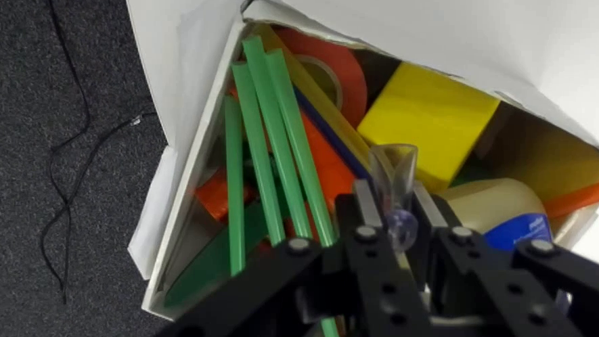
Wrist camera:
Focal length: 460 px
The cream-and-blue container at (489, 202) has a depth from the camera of 200 millimeters.
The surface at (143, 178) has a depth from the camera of 1208 millimeters.
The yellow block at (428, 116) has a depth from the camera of 216 millimeters.
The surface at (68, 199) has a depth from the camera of 1261 millimeters.
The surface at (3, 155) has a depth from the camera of 1204 millimeters.
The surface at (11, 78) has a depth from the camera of 1092 millimeters.
